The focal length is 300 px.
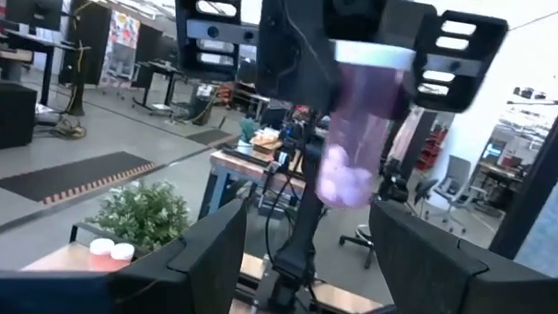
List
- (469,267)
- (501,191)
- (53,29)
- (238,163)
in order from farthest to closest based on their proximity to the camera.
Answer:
(501,191)
(53,29)
(238,163)
(469,267)

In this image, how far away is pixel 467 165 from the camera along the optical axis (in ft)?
14.300

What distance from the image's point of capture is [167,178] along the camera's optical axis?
3.165 m

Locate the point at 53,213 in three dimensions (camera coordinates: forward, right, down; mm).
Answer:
(2106, -1582, 395)

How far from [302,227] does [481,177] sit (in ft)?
17.281

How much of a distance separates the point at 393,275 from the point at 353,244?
3.120 metres

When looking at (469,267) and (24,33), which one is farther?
(24,33)

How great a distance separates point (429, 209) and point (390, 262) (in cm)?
508.7

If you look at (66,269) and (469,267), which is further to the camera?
(66,269)

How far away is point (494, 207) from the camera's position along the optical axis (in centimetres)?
510.4

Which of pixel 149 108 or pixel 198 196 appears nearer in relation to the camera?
pixel 198 196

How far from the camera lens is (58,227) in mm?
1978

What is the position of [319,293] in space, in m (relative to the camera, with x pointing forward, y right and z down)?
(0.754, 0.103, 0.349)

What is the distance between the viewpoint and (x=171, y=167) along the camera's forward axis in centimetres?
346.6

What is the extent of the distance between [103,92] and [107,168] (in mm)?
2907

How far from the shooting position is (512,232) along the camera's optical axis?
518 millimetres

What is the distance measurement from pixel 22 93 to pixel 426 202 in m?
5.238

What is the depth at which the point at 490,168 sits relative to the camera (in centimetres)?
457.0

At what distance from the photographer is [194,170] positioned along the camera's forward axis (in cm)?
358.2

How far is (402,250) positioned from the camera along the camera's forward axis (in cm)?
8.3

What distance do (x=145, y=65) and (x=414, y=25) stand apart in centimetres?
573.2

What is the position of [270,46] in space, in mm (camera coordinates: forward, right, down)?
(161, -5, -59)

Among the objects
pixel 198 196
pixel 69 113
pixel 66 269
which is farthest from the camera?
pixel 69 113
